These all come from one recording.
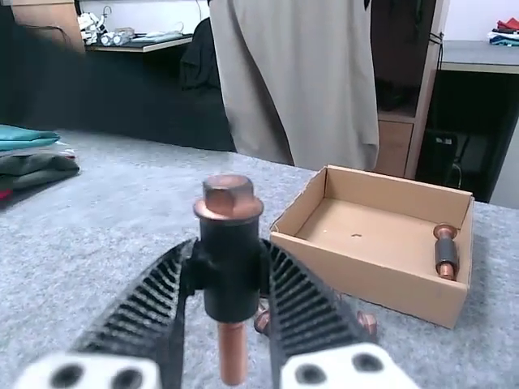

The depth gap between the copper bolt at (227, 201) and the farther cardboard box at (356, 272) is 173mm.
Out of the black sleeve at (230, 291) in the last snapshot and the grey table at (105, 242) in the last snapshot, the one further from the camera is the grey table.
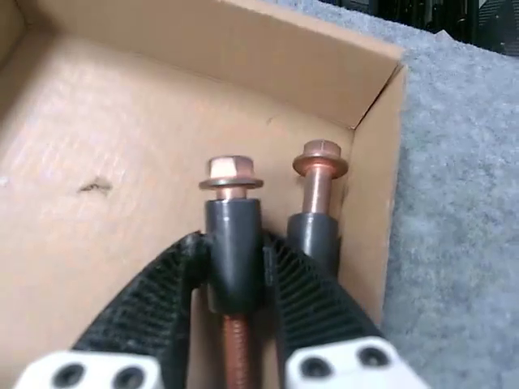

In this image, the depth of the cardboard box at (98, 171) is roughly 140mm.
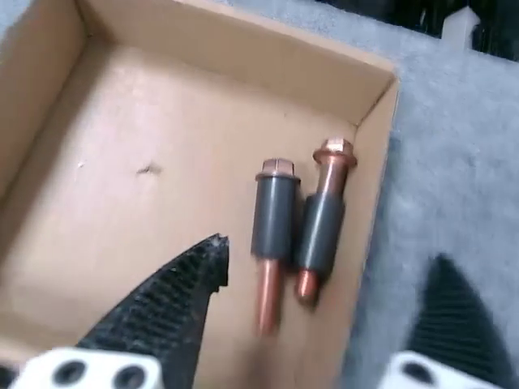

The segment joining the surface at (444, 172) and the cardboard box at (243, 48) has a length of 118mm.
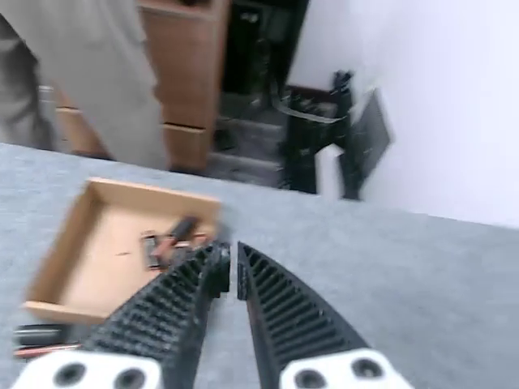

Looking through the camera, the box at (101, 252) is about 404mm away.
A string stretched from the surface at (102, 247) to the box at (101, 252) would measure 6mm.
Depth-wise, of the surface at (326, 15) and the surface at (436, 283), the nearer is the surface at (436, 283).
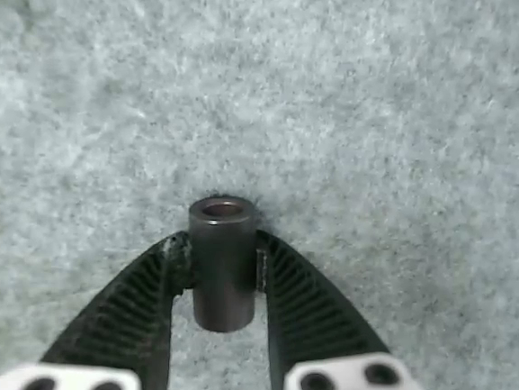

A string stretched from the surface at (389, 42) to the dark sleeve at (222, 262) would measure 73mm.
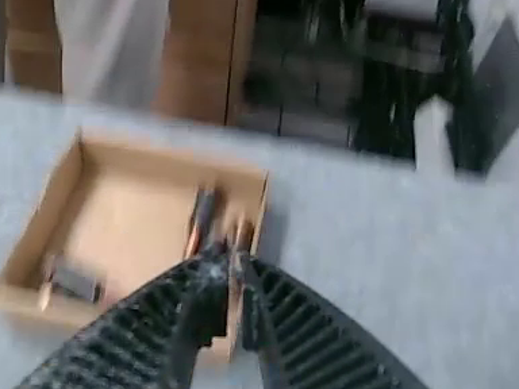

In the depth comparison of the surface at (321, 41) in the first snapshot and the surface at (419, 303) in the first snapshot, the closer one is the surface at (419, 303) in the first snapshot.
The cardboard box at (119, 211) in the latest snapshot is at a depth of 461mm.
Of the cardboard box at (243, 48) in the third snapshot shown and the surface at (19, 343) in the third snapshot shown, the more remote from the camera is the cardboard box at (243, 48) in the third snapshot shown.
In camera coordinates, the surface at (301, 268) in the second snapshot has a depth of 112mm.
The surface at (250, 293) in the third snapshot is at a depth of 161mm.
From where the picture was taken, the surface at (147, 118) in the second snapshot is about 151mm away.
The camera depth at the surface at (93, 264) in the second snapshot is 128mm.
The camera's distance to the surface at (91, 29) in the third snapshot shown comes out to 186mm.
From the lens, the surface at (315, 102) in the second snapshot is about 156mm away.
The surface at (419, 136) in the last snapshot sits 1304mm from the camera.
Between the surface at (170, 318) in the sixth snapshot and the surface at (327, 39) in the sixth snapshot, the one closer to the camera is the surface at (170, 318) in the sixth snapshot.
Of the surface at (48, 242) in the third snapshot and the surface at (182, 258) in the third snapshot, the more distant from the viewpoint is the surface at (48, 242) in the third snapshot.
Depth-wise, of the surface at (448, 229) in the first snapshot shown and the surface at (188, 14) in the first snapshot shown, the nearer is the surface at (448, 229) in the first snapshot shown.
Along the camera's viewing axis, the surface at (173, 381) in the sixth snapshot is 94mm out.
